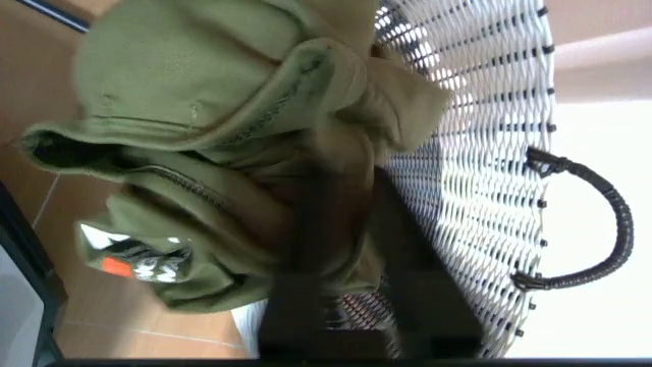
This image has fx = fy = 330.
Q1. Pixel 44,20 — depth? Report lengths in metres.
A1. 0.428 m.

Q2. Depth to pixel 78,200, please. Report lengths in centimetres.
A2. 49.7 cm.

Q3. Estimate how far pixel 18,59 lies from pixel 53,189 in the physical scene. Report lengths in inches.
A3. 7.0 in.

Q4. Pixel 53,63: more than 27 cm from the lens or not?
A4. Yep.

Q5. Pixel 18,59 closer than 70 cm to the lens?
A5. Yep.

